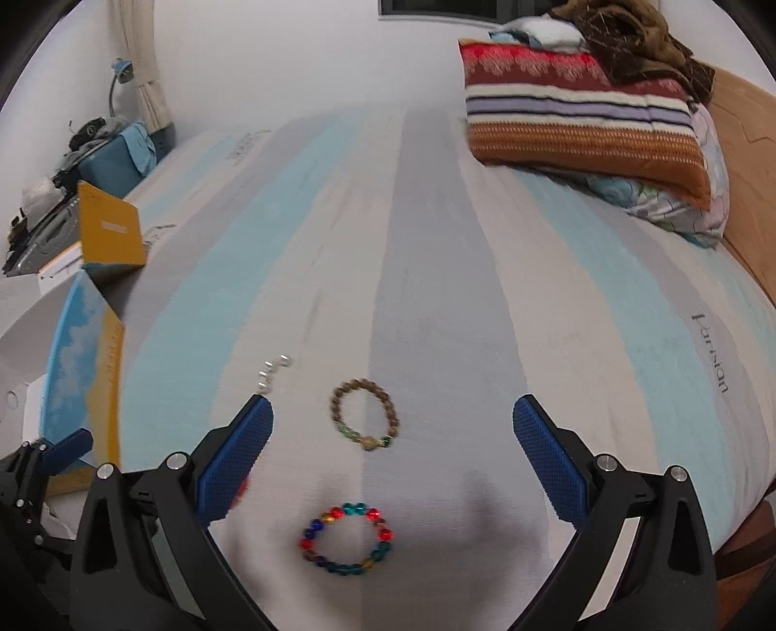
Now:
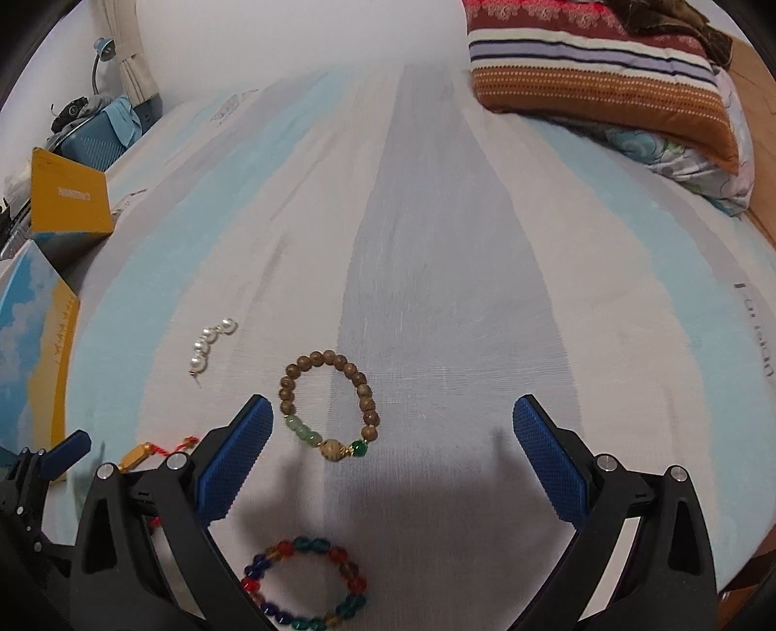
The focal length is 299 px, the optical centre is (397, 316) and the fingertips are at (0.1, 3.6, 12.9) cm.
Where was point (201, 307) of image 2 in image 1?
[257, 343]
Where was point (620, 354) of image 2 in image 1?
[572, 382]
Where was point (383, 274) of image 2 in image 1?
[398, 324]
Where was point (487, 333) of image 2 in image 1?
[472, 367]
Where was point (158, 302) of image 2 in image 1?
[216, 337]
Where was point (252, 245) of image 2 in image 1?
[294, 296]
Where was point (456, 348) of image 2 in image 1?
[450, 377]
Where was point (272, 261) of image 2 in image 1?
[313, 311]
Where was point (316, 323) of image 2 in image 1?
[352, 359]
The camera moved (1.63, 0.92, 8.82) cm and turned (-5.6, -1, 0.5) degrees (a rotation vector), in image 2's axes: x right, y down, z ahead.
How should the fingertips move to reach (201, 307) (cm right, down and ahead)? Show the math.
Match in image 1: (257, 343)
Lens distortion: too large to triangulate
Estimated depth ~ 20.1 cm
Right of the camera ~ -15.6 cm
Down from the camera ~ -0.7 cm
From the fingertips = (right, down, depth) - fingertips = (-15.6, -0.7, 20.1) - (0.1, 3.6, 12.9) = (-15.7, -4.3, 7.2) cm
Between the fingers? no
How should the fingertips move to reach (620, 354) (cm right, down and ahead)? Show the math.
Match in image 1: (572, 382)
Lens distortion: too large to triangulate
Estimated depth ~ 17.0 cm
Right of the camera ~ 16.1 cm
Down from the camera ~ 2.7 cm
From the fingertips = (right, down, depth) - fingertips = (16.1, 2.7, 17.0) - (0.1, 3.6, 12.9) = (16.0, -0.9, 4.1) cm
Between the fingers? no
